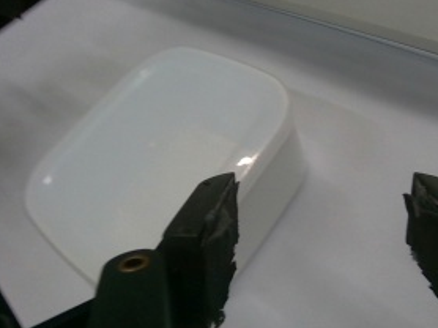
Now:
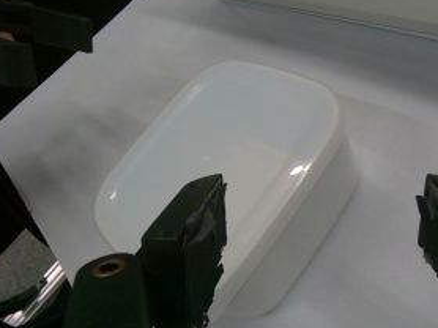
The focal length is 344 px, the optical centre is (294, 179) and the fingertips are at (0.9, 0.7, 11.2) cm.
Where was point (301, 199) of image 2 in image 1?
[248, 189]
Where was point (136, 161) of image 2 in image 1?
[74, 144]
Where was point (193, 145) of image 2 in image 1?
[138, 131]
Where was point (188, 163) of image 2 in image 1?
[132, 149]
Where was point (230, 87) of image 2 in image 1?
[180, 74]
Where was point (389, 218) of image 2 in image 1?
[337, 211]
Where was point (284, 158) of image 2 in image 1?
[232, 148]
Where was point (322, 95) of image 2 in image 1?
[272, 87]
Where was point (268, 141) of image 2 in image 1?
[216, 130]
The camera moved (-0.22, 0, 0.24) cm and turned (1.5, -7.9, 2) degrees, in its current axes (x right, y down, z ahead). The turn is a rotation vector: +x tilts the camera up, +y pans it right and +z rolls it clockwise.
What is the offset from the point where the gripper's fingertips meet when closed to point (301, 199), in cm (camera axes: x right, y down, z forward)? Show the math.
Same point in image 1: (248, 189)
Lens distortion: small
Without the rotation = (248, 189) rotated by (-1.5, 7.9, -2) degrees = (296, 199)
Disparity in x = 296 - 301 = -5 px, too small to triangulate
Depth ≈ 14.8 cm
Right of the camera = (x - centre x) × depth / focal length = (301 - 294) × 14.8 / 344 = 0.3 cm
Down from the camera = (y - centre y) × depth / focal length = (199 - 179) × 14.8 / 344 = 0.9 cm
From the fingertips = (right, down, depth) - fingertips = (0.3, 0.9, 14.8) - (0.9, 0.7, 11.2) = (-0.6, 0.2, 3.6) cm
Is that point where the fingertips would close? no
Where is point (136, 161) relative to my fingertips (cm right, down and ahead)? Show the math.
Same point in image 1: (74, 144)
Lens distortion: small
Without the rotation = (74, 144) rotated by (-1.5, 7.9, -2) degrees = (135, 162)
Disparity in x = 135 - 136 = -1 px, too small to triangulate
Depth ≈ 19.3 cm
Right of the camera = (x - centre x) × depth / focal length = (136 - 294) × 19.3 / 344 = -8.9 cm
Down from the camera = (y - centre y) × depth / focal length = (161 - 179) × 19.3 / 344 = -1.0 cm
From the fingertips = (right, down, depth) - fingertips = (-8.9, -1.0, 19.3) - (0.9, 0.7, 11.2) = (-9.8, -1.7, 8.1) cm
Is that point where the fingertips would close? no
